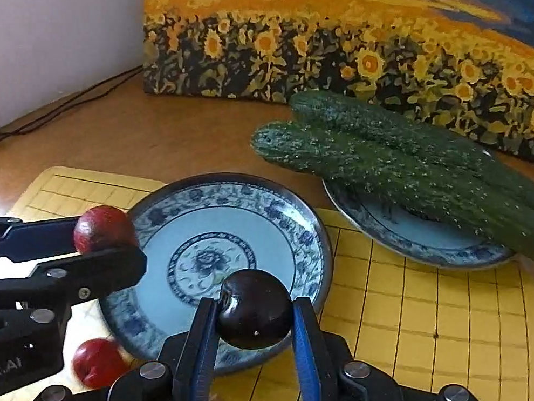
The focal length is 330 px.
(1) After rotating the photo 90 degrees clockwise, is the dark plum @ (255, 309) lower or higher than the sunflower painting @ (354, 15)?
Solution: Higher.
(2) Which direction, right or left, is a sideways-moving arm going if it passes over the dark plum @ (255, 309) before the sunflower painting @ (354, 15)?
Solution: Right.
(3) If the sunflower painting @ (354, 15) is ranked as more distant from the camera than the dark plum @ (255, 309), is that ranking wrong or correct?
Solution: Correct.
